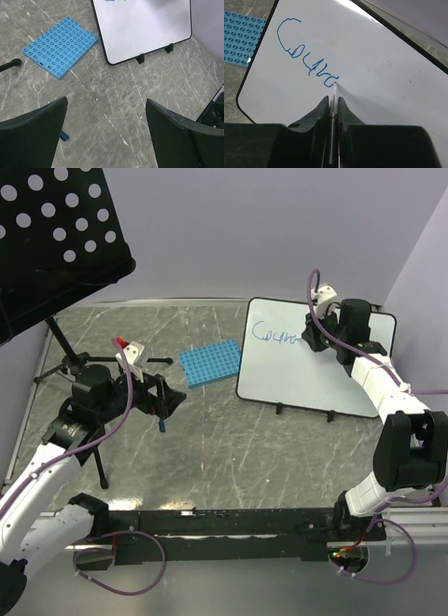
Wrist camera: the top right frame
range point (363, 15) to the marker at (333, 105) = 11.0 centimetres
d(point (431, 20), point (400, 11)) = 8.8 centimetres
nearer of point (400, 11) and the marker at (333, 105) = The marker at (333, 105)
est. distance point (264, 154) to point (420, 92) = 17.9 centimetres
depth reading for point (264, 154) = 3.1 centimetres
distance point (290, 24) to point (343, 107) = 14.0 centimetres
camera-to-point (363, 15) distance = 16.1 centimetres
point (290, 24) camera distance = 18.4 centimetres
